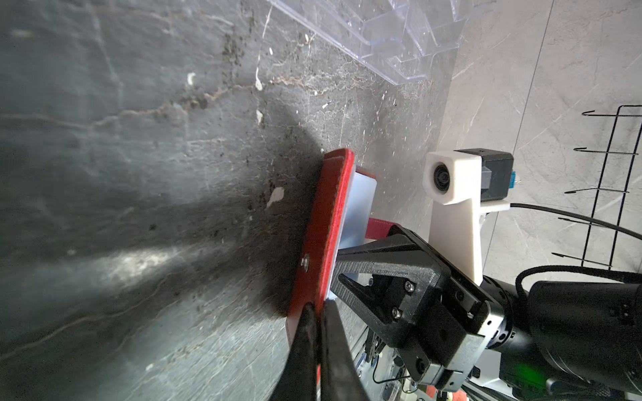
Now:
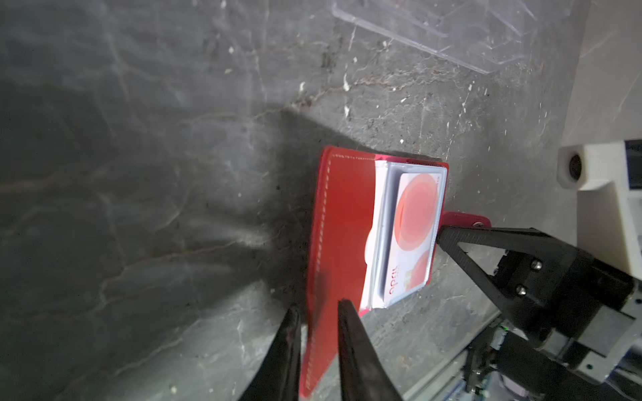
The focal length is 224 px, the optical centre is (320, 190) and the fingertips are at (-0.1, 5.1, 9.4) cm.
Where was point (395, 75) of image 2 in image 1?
[317, 76]
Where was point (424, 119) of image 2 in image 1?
[344, 127]
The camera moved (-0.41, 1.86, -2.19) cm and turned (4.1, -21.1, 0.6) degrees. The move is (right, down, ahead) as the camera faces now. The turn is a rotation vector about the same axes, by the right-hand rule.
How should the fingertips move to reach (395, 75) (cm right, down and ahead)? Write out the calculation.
Same point in image 1: (317, 76)
Lens distortion: small
With the camera's turn undone = (317, 76) rotated by (-4.1, 21.1, -0.6) degrees = (400, 89)
Parallax in y = 89 - 75 = 14 px
Pixels from centre = 89 - 190 = -101 px
Depth = (focal length * move down - pixels from centre * move ahead) / parallax = (224 * 1.86 - (-101) * (-2.19)) / 14 = (416.64 - 221.19) / 14 = 195.45 / 14 = 14.0 cm
Right of the camera ~ 4.7 cm
Down from the camera ~ -6.7 cm
Offset = (right, down, depth) - fingertips = (4.7, -6.7, 14.0) - (-0.1, 5.1, 9.4) = (4.8, -11.8, 4.6) cm
Would the fingertips close on that exact spot? no
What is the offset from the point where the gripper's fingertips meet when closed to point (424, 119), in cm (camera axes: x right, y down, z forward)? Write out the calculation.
Same point in image 1: (344, 127)
Lens distortion: small
With the camera's turn undone = (344, 127) rotated by (-4.1, 21.1, -0.6) degrees = (433, 137)
Parallax in y = 137 - 119 = 18 px
Pixels from centre = 137 - 190 = -53 px
Depth = (focal length * move down - pixels from centre * move ahead) / parallax = (224 * 1.86 - (-53) * (-2.19)) / 18 = (416.64 - 116.07) / 18 = 300.57 / 18 = 16.7 cm
Right of the camera ~ 7.7 cm
Down from the camera ~ -4.9 cm
Offset = (right, down, depth) - fingertips = (7.7, -4.9, 16.7) - (-0.1, 5.1, 9.4) = (7.8, -10.0, 7.3) cm
Would the fingertips close on that exact spot? no
